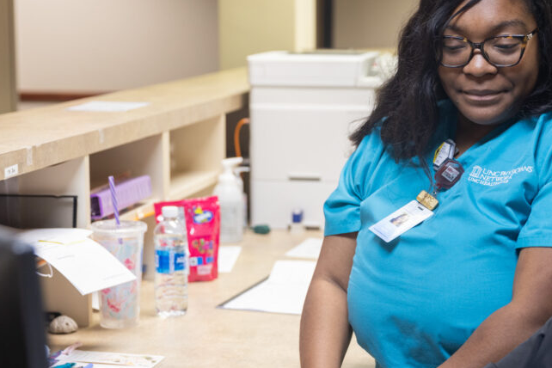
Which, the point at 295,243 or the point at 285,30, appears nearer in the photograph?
the point at 295,243

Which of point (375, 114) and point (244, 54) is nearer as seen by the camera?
point (375, 114)

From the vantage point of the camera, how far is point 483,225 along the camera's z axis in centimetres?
130

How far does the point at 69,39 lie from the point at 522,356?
6.99 metres

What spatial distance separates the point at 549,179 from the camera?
1292 millimetres

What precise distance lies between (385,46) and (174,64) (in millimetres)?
1792

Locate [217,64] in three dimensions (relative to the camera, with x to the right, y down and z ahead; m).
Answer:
(-0.48, -0.99, 7.48)

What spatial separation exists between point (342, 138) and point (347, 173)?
1.15 metres

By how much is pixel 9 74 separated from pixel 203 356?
402cm

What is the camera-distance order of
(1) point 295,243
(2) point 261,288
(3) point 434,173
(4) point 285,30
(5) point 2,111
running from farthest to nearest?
1. (5) point 2,111
2. (4) point 285,30
3. (1) point 295,243
4. (2) point 261,288
5. (3) point 434,173

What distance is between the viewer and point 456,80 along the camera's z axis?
138 centimetres

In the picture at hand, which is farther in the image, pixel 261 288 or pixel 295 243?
pixel 295 243

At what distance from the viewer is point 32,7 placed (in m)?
7.68

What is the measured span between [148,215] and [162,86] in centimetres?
94

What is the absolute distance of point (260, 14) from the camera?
4186 millimetres

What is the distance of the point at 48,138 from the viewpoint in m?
1.76

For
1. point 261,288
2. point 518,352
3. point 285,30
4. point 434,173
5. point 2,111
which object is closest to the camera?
point 518,352

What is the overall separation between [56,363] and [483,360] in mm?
765

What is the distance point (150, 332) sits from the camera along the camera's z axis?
70.1 inches

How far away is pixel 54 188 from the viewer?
1.85 meters

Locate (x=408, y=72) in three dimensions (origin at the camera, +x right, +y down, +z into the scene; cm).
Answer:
(22, -19, 150)

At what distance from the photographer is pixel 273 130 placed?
2724 millimetres

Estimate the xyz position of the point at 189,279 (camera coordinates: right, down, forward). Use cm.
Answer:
(-20, 23, 214)
